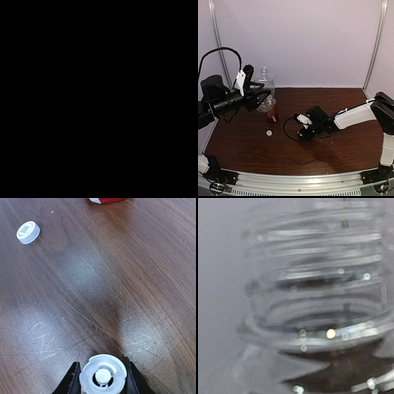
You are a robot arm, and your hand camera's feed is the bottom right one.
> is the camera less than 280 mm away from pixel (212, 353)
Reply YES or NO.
NO
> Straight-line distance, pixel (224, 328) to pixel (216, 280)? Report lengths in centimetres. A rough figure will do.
approx. 11 cm
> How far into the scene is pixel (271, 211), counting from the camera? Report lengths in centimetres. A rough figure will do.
approx. 70 cm
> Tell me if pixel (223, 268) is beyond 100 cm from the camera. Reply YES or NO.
NO
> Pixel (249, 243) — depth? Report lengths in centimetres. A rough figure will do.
approx. 68 cm
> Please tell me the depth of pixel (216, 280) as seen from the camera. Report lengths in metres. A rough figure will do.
approx. 0.64 m
